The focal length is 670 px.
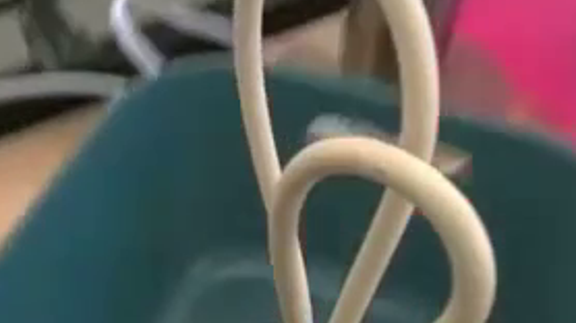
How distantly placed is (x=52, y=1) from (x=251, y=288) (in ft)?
0.560

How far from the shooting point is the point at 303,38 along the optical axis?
31.1 cm

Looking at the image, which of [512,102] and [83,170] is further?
[512,102]

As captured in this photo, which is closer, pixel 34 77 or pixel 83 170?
pixel 83 170

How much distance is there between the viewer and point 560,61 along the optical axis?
311 millimetres

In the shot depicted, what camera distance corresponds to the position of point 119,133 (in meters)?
0.192

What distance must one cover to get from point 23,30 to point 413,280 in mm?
205

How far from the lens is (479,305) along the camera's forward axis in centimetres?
6.8

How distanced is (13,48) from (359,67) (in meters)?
0.171

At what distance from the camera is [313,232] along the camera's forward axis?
0.234 m

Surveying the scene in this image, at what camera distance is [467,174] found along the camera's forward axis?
19.5cm

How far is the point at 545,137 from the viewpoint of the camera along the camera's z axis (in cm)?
18.4

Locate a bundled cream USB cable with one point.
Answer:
(349, 179)

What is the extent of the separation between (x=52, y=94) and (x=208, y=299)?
11.8cm

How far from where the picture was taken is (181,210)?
0.226 m

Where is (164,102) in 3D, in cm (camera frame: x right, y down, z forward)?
(-3.8, -1.7, 20.4)

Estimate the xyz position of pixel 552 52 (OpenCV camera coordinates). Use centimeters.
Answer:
(11.7, -4.8, 31.6)

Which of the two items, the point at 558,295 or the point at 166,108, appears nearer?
the point at 558,295
